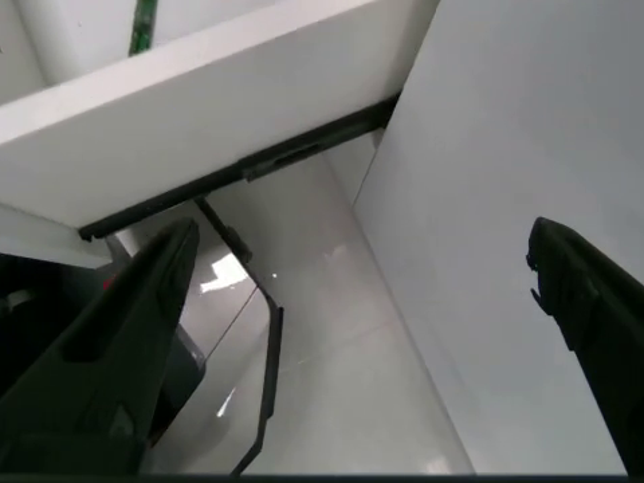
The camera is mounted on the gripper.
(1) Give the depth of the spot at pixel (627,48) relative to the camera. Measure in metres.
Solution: 0.123 m.
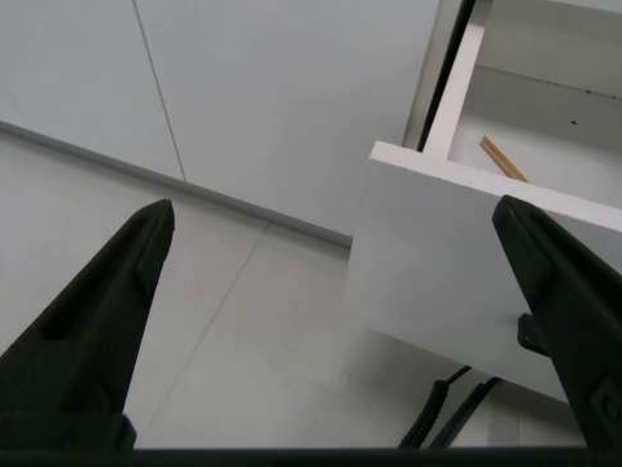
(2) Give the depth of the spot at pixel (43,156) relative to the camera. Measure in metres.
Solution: 0.913 m.
